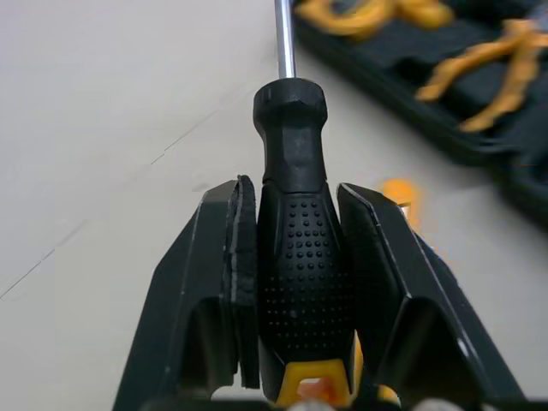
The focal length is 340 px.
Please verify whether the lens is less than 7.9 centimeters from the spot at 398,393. yes
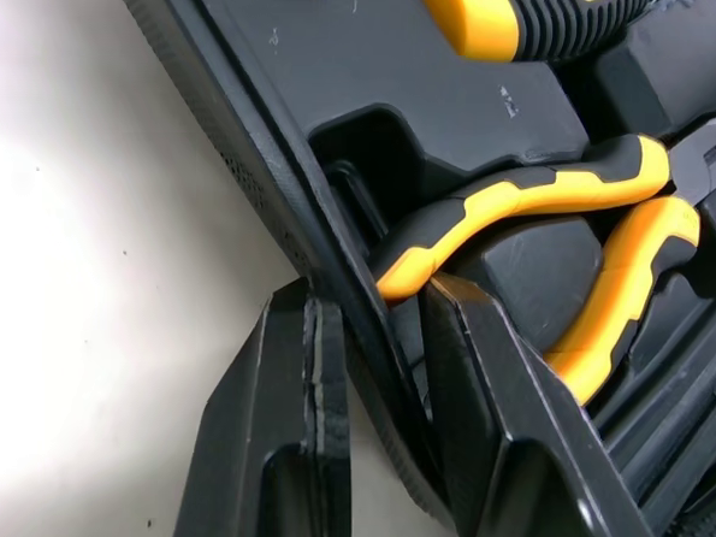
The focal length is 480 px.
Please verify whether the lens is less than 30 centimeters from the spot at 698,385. yes
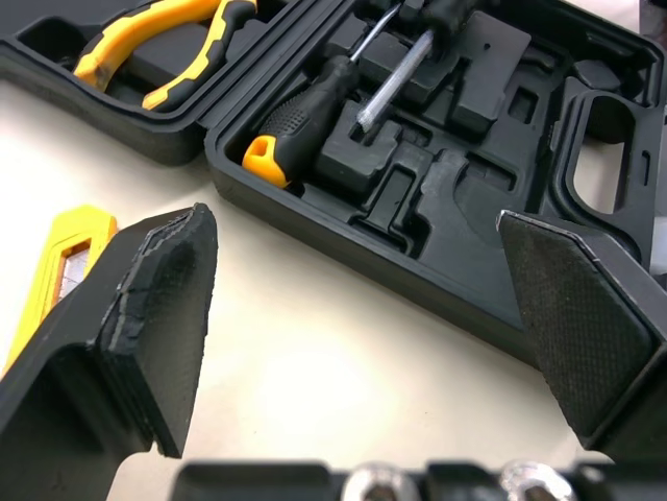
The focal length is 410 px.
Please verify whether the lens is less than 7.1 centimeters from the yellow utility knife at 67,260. no
